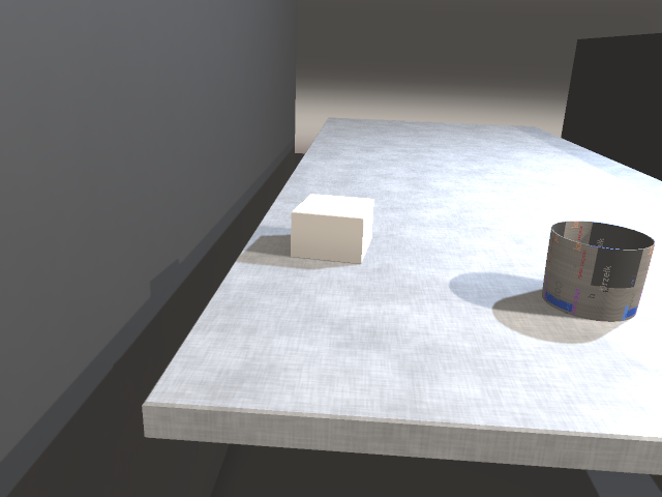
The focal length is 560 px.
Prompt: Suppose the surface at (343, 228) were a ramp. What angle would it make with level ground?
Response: 90°

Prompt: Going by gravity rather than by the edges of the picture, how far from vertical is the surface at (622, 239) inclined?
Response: 1°

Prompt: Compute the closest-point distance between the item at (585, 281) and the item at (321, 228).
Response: 19.8 centimetres

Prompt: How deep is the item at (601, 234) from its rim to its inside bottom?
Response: 6.9 centimetres

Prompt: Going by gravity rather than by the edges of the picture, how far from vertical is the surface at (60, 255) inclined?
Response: 0°

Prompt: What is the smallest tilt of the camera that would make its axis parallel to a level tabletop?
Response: 19°

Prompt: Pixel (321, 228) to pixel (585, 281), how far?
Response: 28.5 centimetres

